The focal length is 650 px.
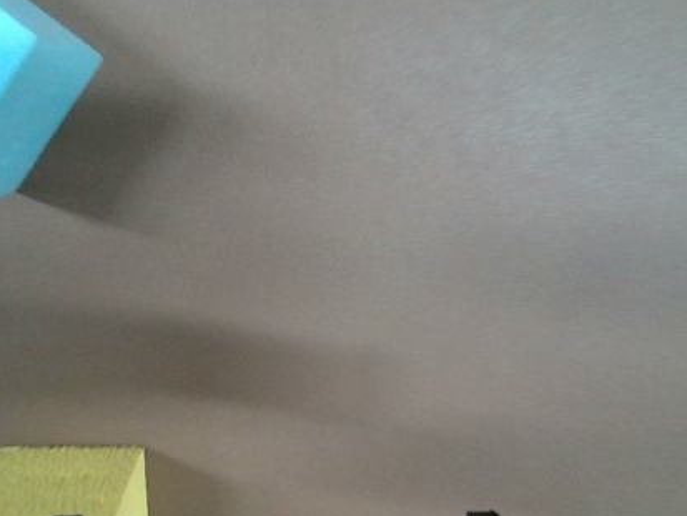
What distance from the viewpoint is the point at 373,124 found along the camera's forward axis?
22.7 centimetres

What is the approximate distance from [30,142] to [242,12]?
80 mm

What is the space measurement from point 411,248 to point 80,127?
123mm

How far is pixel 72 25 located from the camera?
21.1 centimetres

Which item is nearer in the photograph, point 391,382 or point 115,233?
point 115,233

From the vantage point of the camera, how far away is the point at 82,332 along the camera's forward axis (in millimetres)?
234

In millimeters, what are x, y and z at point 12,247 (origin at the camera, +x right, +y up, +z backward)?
(-118, 4, -225)

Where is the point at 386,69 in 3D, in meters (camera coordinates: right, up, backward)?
(0.015, 0.064, -0.223)

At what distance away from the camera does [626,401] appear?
10.17 inches

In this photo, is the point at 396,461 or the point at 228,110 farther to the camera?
the point at 396,461

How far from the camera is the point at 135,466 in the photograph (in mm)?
236

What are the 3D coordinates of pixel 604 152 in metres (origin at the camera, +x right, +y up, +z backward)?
(0.093, 0.038, -0.235)

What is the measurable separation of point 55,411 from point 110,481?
0.123ft

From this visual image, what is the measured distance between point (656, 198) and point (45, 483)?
24.4cm

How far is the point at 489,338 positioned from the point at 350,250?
0.064 metres

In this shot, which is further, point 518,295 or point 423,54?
point 518,295

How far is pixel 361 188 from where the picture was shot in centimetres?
23.1

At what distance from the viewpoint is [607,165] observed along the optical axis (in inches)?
9.31

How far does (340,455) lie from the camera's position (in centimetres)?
25.3

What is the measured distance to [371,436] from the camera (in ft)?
0.829

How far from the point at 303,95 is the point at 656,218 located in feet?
0.450
